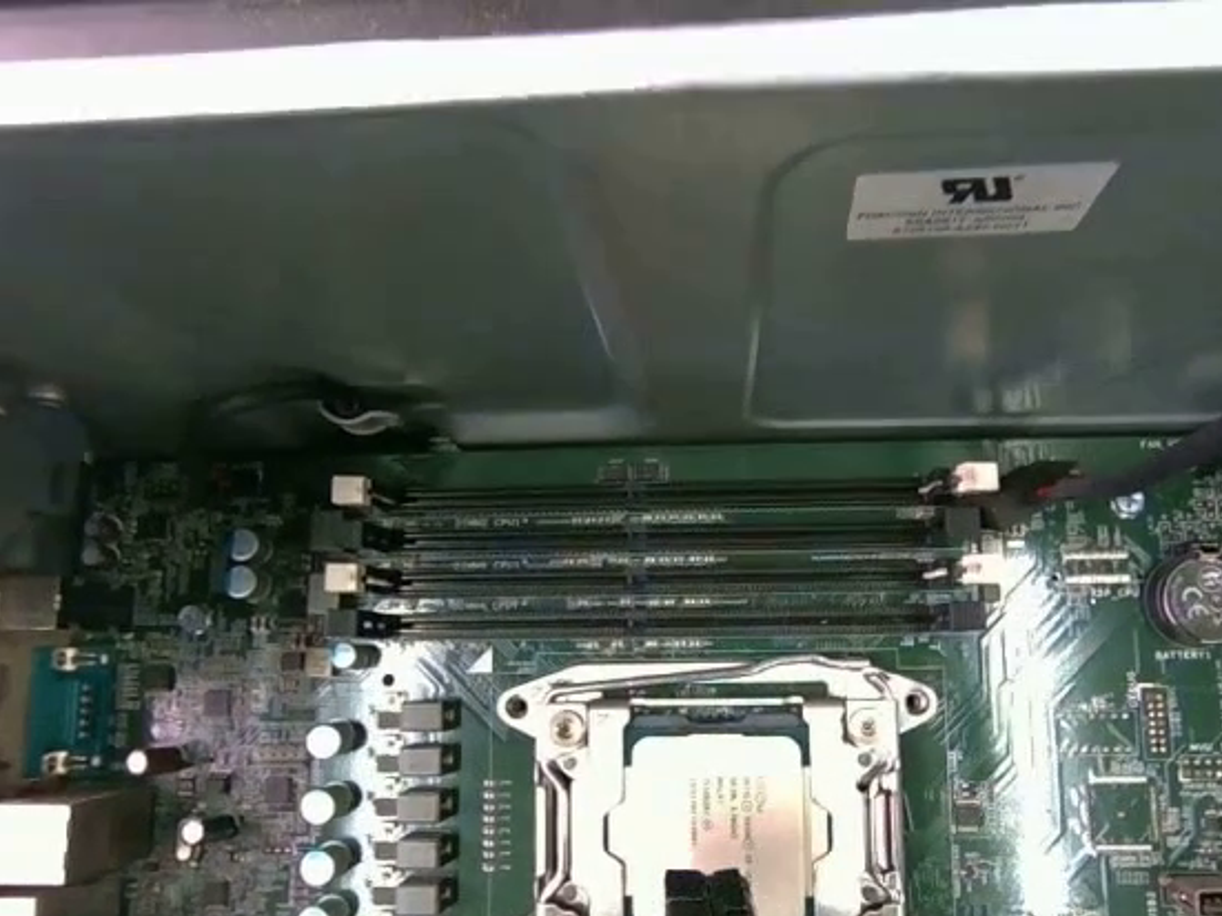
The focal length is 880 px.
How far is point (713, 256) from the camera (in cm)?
12.4
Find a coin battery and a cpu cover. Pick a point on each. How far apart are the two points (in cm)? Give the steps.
Coin battery: at (1200, 595), depth ≈ 20.0 cm
Cpu cover: at (719, 706), depth ≈ 20.3 cm
Gap in the image plane ≈ 11.3 cm
Depth gap = 20.3 - 20.0 = 0.3 cm
Total distance = √(gap in the image plane² + depth gap²) = √(11.3² + 0.3²) = 11.3 cm
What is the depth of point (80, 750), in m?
0.211
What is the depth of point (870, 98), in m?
0.089
